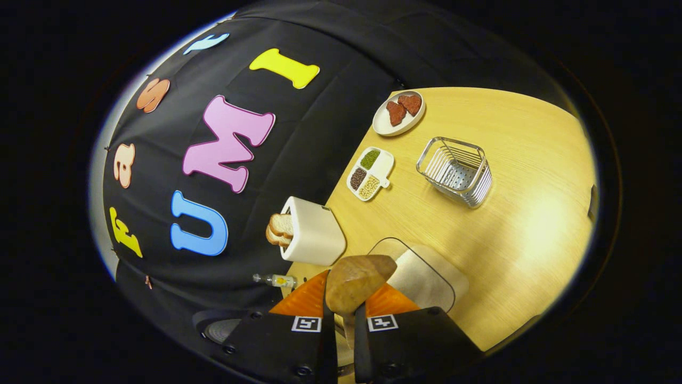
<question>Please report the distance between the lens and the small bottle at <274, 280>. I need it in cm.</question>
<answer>56.9cm.</answer>
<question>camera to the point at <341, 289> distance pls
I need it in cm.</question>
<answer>8.3cm.</answer>
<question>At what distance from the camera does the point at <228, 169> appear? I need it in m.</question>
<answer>0.541m.</answer>
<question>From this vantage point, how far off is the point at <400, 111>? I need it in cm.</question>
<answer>44.8cm.</answer>
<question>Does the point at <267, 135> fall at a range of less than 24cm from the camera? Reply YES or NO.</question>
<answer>NO.</answer>
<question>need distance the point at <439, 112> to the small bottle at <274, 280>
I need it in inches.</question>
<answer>33.9in.</answer>
